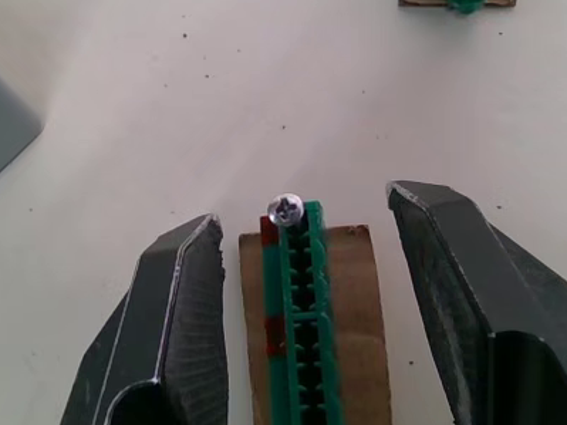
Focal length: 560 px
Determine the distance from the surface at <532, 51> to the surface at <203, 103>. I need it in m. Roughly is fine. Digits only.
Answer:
0.07
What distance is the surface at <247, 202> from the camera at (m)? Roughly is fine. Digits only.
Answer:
0.11
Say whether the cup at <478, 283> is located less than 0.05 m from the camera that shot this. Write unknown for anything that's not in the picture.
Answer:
unknown
